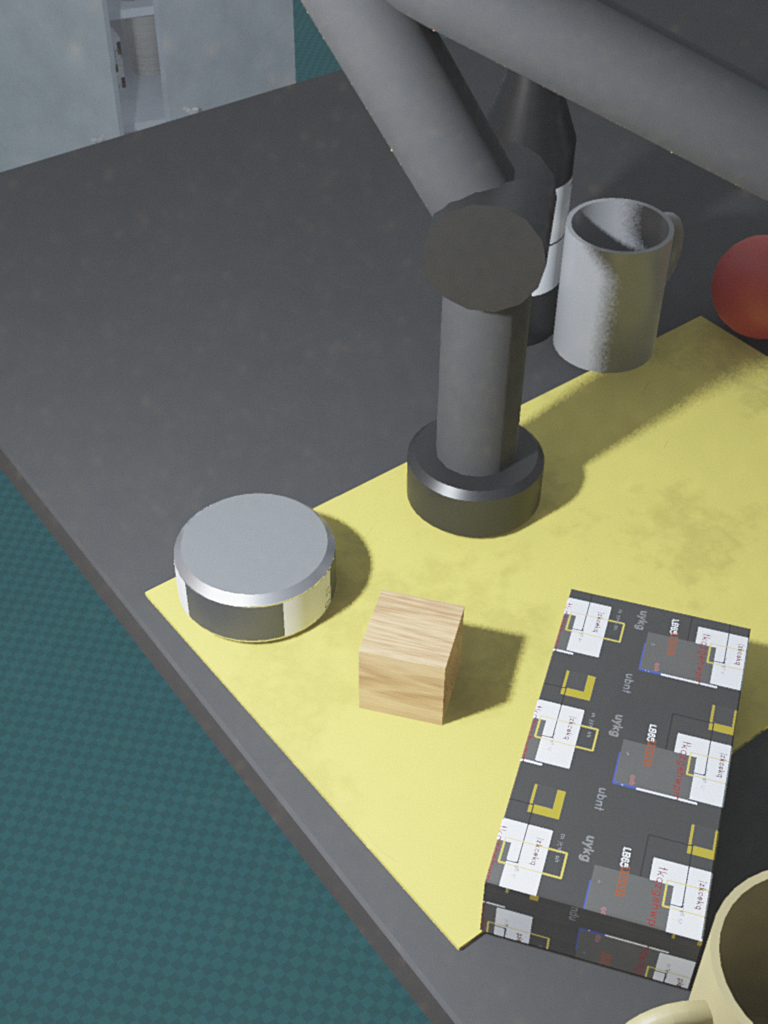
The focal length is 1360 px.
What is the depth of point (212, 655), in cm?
70.5
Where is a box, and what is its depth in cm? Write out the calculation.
Location: (621, 789)
Opposite edges: (522, 753), (722, 809)
Size in pixels = sqrt((722 - 522)^2 + (809 - 753)^2) = 208 px
Real size: about 8.9 cm
Depth = focal length * real size / size in pixels = 1360 * 8.9 / 208 = 58.2 cm
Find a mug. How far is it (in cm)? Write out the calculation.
Location: (614, 283)
Opposite edges: (608, 372), (628, 199)
Size in pixels = sqrt((628 - 608)^2 + (372 - 199)^2) = 174 px
Real size: about 11.1 cm
Depth = focal length * real size / size in pixels = 1360 * 11.1 / 174 = 86.8 cm
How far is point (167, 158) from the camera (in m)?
1.097
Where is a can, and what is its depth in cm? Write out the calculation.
Location: (255, 567)
Opposite edges: (175, 567), (335, 567)
Size in pixels = 335 - 175 = 160 px
Real size: about 8.3 cm
Depth = focal length * real size / size in pixels = 1360 * 8.3 / 160 = 70.6 cm
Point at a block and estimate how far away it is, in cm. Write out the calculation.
Location: (410, 657)
Opposite edges: (396, 715), (422, 598)
Size in pixels = sqrt((422 - 396)^2 + (715 - 598)^2) = 120 px
Real size: about 5.9 cm
Depth = focal length * real size / size in pixels = 1360 * 5.9 / 120 = 66.9 cm
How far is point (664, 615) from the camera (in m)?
0.674
